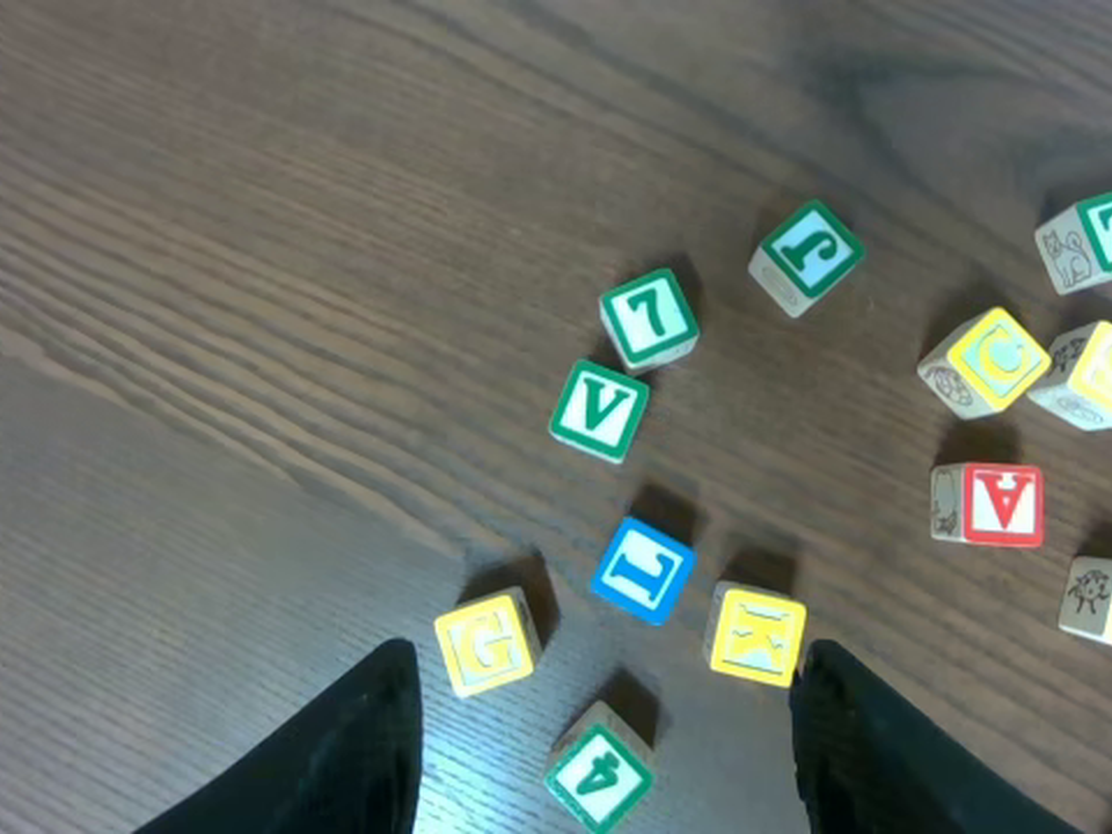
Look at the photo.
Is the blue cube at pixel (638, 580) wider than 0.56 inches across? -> Yes.
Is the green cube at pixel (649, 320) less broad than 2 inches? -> Yes.
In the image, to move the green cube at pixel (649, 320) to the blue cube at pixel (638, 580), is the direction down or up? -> Down.
